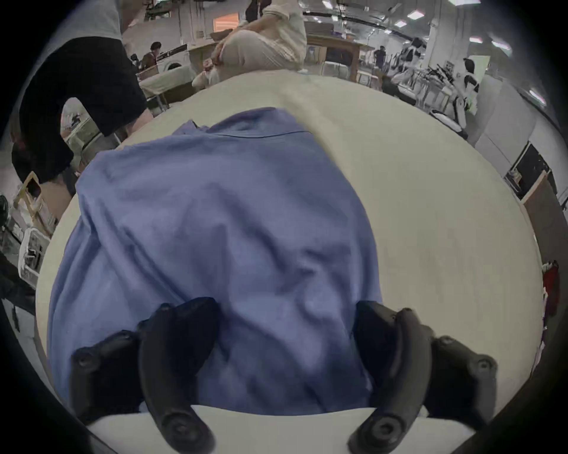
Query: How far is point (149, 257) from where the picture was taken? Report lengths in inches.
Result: 5.1
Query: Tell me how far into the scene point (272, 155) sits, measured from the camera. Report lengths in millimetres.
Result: 181
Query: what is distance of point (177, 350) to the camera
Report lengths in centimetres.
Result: 7.2
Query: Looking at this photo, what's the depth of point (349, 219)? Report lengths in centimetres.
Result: 14.5
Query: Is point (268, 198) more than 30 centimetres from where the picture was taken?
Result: nope
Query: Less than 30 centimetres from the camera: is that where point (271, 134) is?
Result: yep
